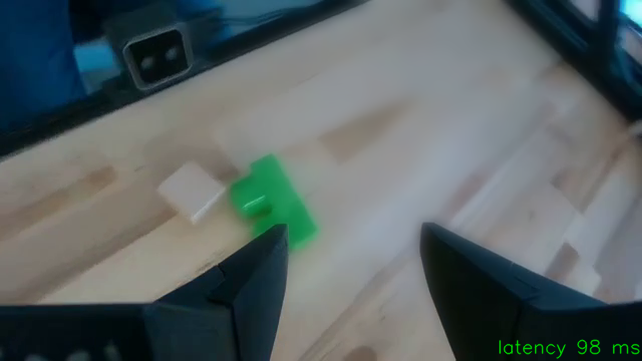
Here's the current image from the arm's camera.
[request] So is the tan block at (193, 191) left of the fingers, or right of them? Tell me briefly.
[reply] To grasp the tan block at (193, 191), the jaws have to slide left.
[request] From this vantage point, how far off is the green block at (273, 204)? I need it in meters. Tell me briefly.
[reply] The range from the camera to the green block at (273, 204) is 0.216 m.
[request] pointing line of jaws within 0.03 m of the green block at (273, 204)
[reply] No
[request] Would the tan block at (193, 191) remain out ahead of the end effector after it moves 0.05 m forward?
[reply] Yes
